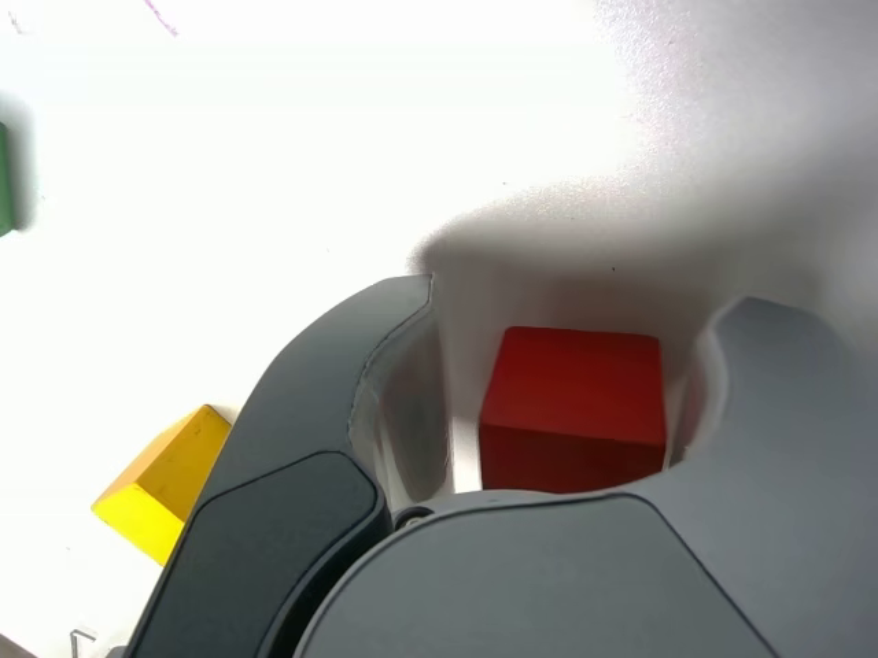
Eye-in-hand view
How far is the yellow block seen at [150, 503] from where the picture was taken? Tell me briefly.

Its depth is about 0.181 meters.

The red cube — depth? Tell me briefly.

0.113 meters or so.

